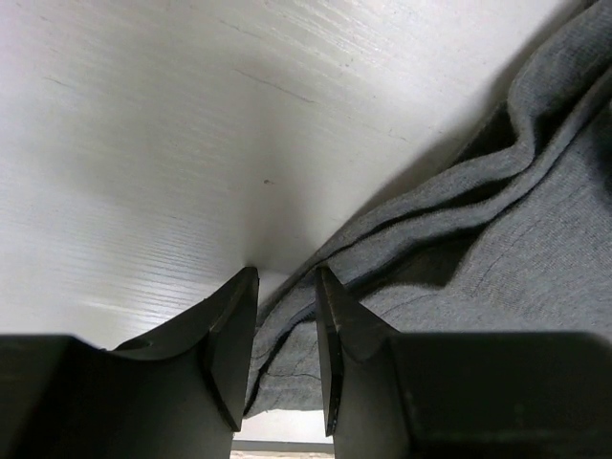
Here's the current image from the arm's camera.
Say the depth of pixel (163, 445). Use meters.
0.059 meters
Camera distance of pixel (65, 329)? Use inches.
6.7 inches
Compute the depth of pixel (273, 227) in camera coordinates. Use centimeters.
12.8 centimeters
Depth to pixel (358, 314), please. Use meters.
0.094 meters
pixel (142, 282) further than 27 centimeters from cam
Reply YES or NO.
NO
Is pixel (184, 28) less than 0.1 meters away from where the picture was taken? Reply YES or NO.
YES
